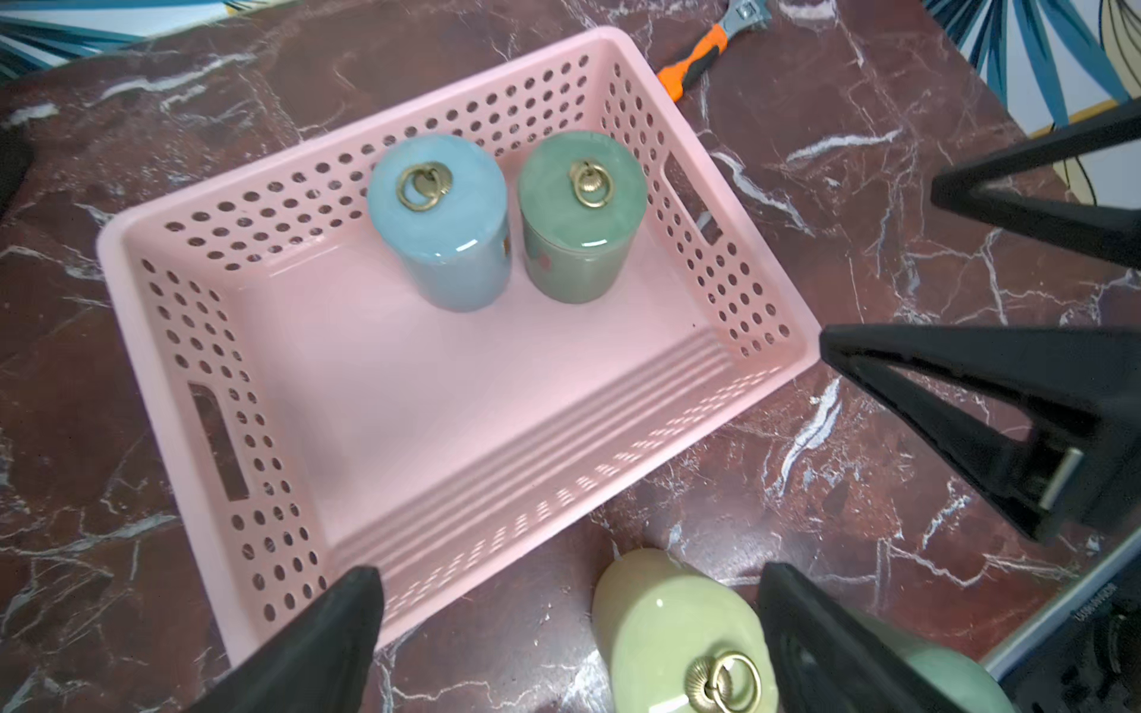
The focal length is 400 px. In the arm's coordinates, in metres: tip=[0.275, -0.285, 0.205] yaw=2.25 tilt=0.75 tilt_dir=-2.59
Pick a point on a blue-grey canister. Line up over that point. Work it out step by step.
Blue-grey canister: at (437, 189)
Going straight down, the gripper lands at: (544, 525)
Error right in the image ≈ -0.062 m
Error up in the image ≈ 0.166 m
Image right, in the arm's axes = (cos(yaw), sin(yaw)) = (cos(2.25), sin(2.25)) = (-0.628, 0.778)
Image up, in the arm's axes = (-sin(yaw), cos(yaw)) = (-0.778, -0.628)
Move = error right · image right + error up · image up = -0.062 · (-0.628, 0.778) + 0.166 · (-0.778, -0.628) = (-0.090, -0.152) m
New position = tip + move = (0.275, -0.285) + (-0.090, -0.152) = (0.185, -0.437) m
Length of the move = √((-0.090)² + (-0.152)²) = 0.177 m
Already lined up (within 0.02 m)? 0.177 ≥ 0.02, so no
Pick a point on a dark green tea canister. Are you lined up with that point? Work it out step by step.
Dark green tea canister: at (580, 179)
Going straight down, the gripper lands at: (544, 525)
Error right in the image ≈ 0.018 m
Error up in the image ≈ 0.178 m
Image right, in the arm's axes = (cos(yaw), sin(yaw)) = (cos(2.25), sin(2.25)) = (-0.628, 0.778)
Image up, in the arm's axes = (-sin(yaw), cos(yaw)) = (-0.778, -0.628)
Move = error right · image right + error up · image up = 0.018 · (-0.628, 0.778) + 0.178 · (-0.778, -0.628) = (-0.150, -0.098) m
New position = tip + move = (0.275, -0.285) + (-0.150, -0.098) = (0.125, -0.383) m
Length of the move = √((-0.150)² + (-0.098)²) = 0.179 m
Lined up (within 0.02 m)? 0.179 ≥ 0.02, so no
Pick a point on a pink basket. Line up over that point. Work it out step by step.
Pink basket: at (386, 432)
Going straight down, the gripper lands at: (544, 525)
Error right in the image ≈ -0.108 m
Error up in the image ≈ 0.051 m
Image right, in the arm's axes = (cos(yaw), sin(yaw)) = (cos(2.25), sin(2.25)) = (-0.628, 0.778)
Image up, in the arm's axes = (-sin(yaw), cos(yaw)) = (-0.778, -0.628)
Move = error right · image right + error up · image up = -0.108 · (-0.628, 0.778) + 0.051 · (-0.778, -0.628) = (0.028, -0.116) m
New position = tip + move = (0.275, -0.285) + (0.028, -0.116) = (0.303, -0.401) m
Length of the move = √(0.028² + (-0.116)²) = 0.119 m
Already lined up (within 0.02 m)? 0.119 ≥ 0.02, so no
